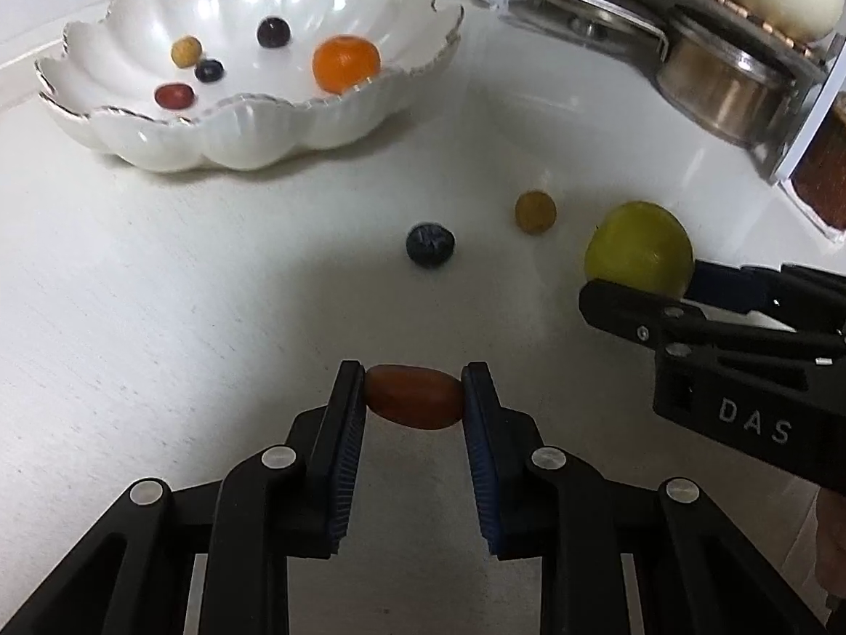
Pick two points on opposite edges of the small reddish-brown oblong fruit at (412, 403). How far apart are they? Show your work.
True span: about 1.7 cm
Opposite edges: (410, 428), (417, 366)
Span in pixels = sqrt((417 - 410)^2 + (428 - 366)^2) = 62 px
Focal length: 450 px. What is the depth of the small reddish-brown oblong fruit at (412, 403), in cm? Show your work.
Depth = focal length * true span / span in pixels = 450 * 1.7 / 62 = 12.3 cm
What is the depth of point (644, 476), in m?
0.149
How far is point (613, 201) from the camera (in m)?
0.262
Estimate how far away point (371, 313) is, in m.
0.187
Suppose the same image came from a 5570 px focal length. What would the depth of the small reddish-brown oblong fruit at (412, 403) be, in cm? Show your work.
Depth = focal length * true span / span in pixels = 5570 * 1.7 / 62 = 152.7 cm
